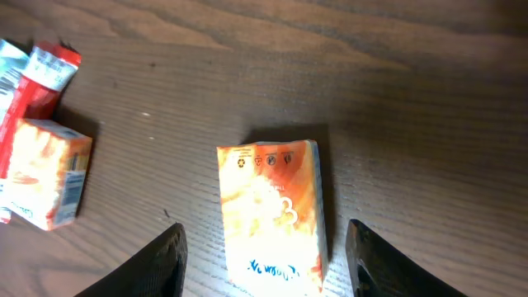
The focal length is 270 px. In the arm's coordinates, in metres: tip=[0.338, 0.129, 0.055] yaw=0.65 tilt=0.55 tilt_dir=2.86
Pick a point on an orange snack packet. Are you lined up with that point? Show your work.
Orange snack packet: at (48, 162)
Where the gripper would land: (285, 222)
Error right in the image ≈ -0.179 m
Error up in the image ≈ 0.023 m
Image right, in the arm's axes = (cos(yaw), sin(yaw)) = (cos(0.65), sin(0.65)) = (0.796, 0.605)
Image up, in the arm's axes = (-sin(yaw), cos(yaw)) = (-0.605, 0.796)
Move = error right × image right + error up × image up = -0.179 × (0.796, 0.605) + 0.023 × (-0.605, 0.796) = (-0.156, -0.090) m
Goal = tip + move = (0.338, 0.129) + (-0.156, -0.090) = (0.182, 0.039) m
Length of the move = √((-0.156)² + (-0.090)²) = 0.180 m
Lined up (within 0.02 m)? 0.180 ≥ 0.02, so no
